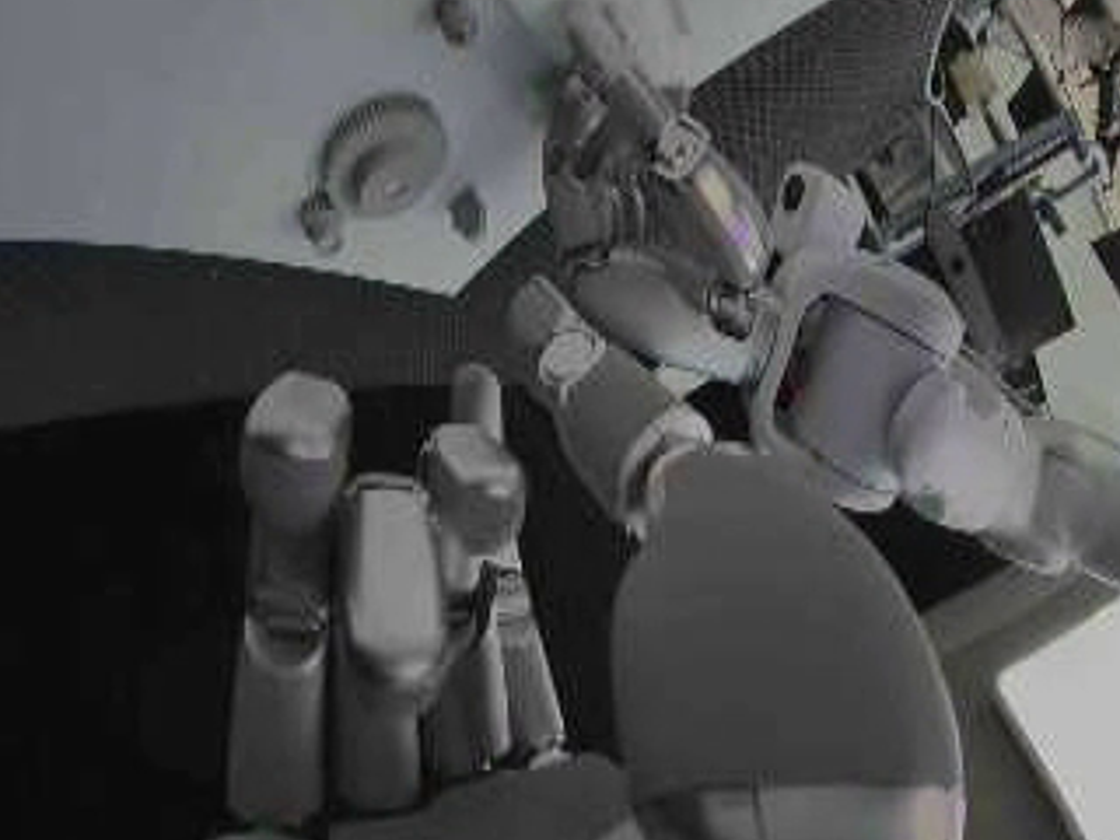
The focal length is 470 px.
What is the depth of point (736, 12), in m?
0.209
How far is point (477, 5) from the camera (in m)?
0.151
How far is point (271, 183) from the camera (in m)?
0.171
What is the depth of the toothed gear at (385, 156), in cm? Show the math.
Real size ≈ 4.5 cm
Edge pixels: (385, 96), (385, 215)
Size in the image = 215 − 96 = 119 px
Distance from the camera = focal length × real size ÷ size in the image = 470 × 4.5 ÷ 119 = 17.8 cm
